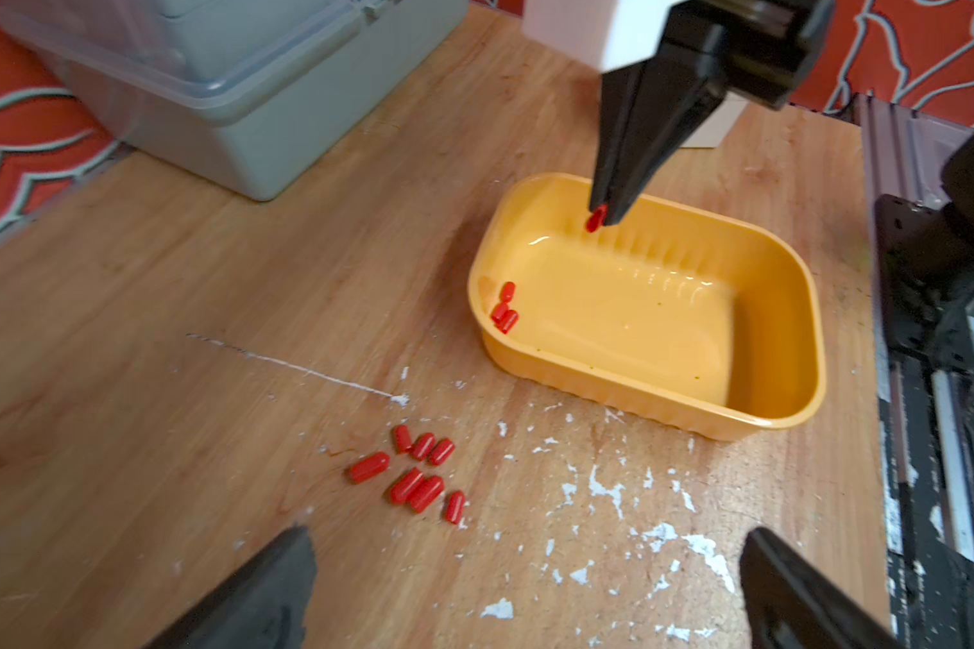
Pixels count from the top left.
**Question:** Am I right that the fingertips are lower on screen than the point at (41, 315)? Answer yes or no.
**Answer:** Yes.

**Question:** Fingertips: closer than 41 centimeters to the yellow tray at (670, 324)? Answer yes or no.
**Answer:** Yes.

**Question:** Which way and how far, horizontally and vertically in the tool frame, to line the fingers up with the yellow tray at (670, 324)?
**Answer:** Right: 12.9 centimeters and down: 9.5 centimeters.

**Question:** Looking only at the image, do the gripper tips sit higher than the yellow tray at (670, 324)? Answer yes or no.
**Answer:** No.

